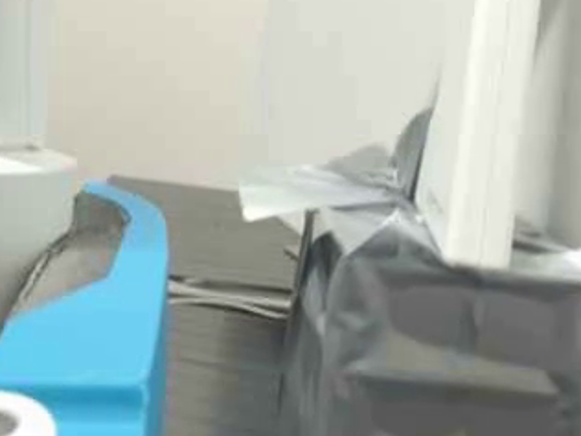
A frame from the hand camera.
Input: Give me the depth of the spot at pixel [341, 91]. In centimeters, please. Answer in a sentence.
Output: I'd estimate 46.0 centimetres.
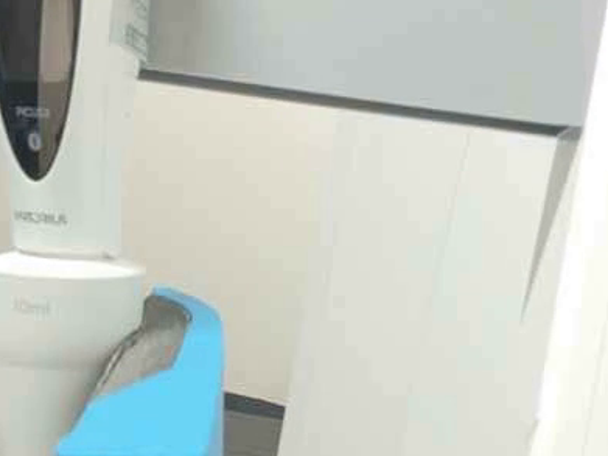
Input: Give me the depth of the pipette seen at [58, 207]. In centimeters, please. Answer in a sentence.
Output: I'd estimate 10.5 centimetres.
